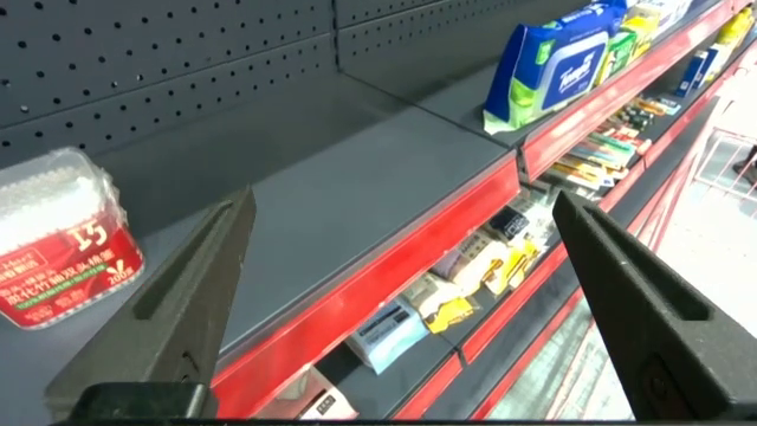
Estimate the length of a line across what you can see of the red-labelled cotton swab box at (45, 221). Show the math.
Real span ≈ 10.8 cm
Edges: (23, 164), (81, 309)
Span in the image = √((81 - 23)² + (309 - 164)²) = 156 px
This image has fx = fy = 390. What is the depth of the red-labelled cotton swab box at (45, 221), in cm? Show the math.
Depth = focal length · real span / span in the image = 390 · 10.8 / 156 = 27.0 cm
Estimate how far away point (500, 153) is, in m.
0.410
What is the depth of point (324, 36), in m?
0.556
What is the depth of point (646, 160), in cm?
111.2
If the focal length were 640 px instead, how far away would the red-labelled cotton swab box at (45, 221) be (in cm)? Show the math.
Depth = focal length · real span / span in the image = 640 · 10.8 / 156 = 44.3 cm
